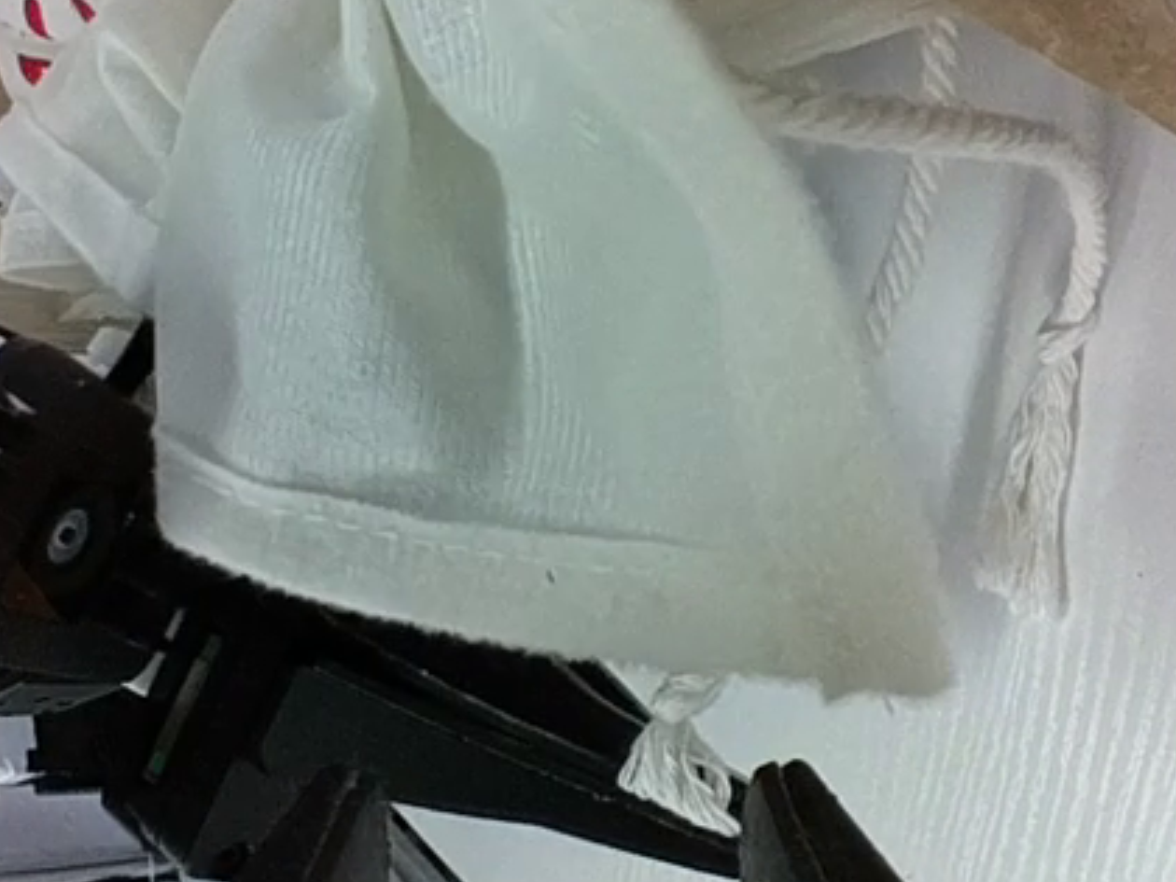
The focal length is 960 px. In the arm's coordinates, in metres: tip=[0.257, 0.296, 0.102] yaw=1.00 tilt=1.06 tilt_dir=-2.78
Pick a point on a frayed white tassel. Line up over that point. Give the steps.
Frayed white tassel: pixel (676, 768)
Where the gripper would land: (1052, 627)
Error right in the image ≈ -0.018 m
Error up in the image ≈ -0.008 m
Image right, in the arm's axes = (cos(yaw), sin(yaw)) = (cos(1.00), sin(1.00)) = (0.540, 0.841)
Image up, in the arm's axes = (-sin(yaw), cos(yaw)) = (-0.841, 0.540)
Move = error right × image right + error up × image up = -0.018 × (0.540, 0.841) + (-0.008) × (-0.841, 0.540) = (-0.003, -0.019) m
New position = tip + move = (0.257, 0.296) + (-0.003, -0.019) = (0.254, 0.277) m
Length of the move = √((-0.003)² + (-0.019)²) = 0.019 m
Lined up to begin with (within 0.02 m)? 0.019 < 0.02, so yes
